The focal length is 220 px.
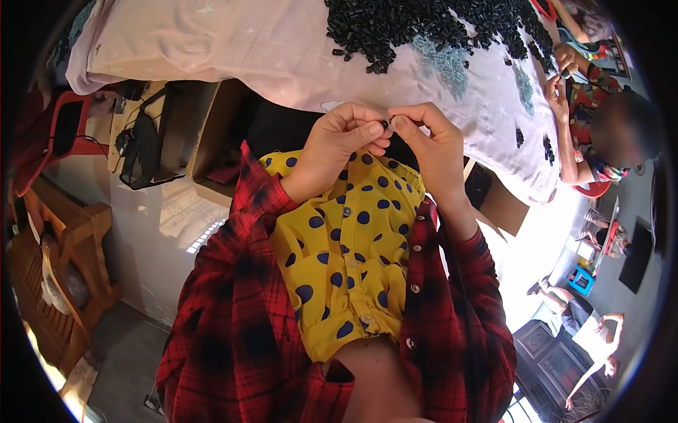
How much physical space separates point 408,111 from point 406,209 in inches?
6.91

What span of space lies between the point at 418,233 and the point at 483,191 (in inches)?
37.07

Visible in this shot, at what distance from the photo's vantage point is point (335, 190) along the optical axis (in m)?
0.332

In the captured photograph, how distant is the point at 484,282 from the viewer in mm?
281

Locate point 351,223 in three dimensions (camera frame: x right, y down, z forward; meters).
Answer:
(0.020, 0.018, 0.297)

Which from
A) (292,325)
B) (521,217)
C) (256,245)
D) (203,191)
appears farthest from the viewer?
(521,217)

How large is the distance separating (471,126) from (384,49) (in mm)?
212

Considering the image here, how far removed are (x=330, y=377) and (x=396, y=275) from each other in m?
0.132

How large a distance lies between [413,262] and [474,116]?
1.000 feet

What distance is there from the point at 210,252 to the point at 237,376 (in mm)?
212

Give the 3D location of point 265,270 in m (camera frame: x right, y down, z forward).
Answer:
(-0.065, 0.056, 0.188)

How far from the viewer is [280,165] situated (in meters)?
0.349

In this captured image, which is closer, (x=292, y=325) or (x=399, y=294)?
(x=292, y=325)

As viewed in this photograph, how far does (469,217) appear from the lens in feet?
0.831

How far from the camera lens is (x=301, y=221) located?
0.877ft

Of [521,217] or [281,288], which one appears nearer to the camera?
[281,288]

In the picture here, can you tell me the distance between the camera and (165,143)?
68.0 cm

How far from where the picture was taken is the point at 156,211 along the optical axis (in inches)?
50.06

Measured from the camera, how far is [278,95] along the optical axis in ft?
1.102

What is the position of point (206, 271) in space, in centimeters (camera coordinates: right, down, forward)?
(-17.2, 8.1, 24.3)

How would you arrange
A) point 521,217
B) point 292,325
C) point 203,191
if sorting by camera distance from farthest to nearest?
1. point 521,217
2. point 203,191
3. point 292,325

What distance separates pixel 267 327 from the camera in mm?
144
